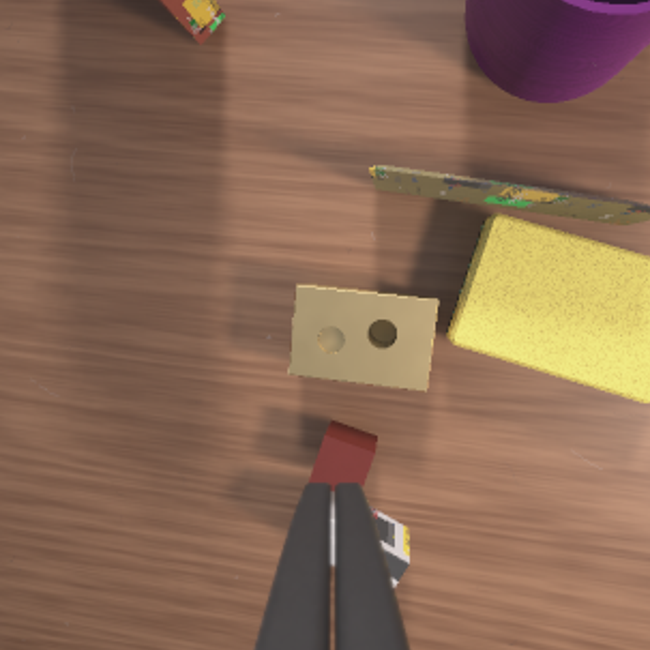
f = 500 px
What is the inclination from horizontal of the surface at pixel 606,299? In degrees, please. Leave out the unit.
0
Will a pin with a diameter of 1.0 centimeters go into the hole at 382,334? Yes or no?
Yes.
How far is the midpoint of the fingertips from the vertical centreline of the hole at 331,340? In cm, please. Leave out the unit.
2.6
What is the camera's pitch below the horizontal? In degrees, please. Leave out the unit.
80
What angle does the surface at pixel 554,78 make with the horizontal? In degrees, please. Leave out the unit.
90
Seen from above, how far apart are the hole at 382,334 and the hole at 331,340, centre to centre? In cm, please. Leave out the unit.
2.6
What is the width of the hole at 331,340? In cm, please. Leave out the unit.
1.4
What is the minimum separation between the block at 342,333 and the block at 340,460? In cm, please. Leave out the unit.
3.0
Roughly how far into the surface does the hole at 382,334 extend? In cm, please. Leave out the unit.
2.7
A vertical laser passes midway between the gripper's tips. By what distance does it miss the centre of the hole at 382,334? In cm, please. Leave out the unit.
1.8
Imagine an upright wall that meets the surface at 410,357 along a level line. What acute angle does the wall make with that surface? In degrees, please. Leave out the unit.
90
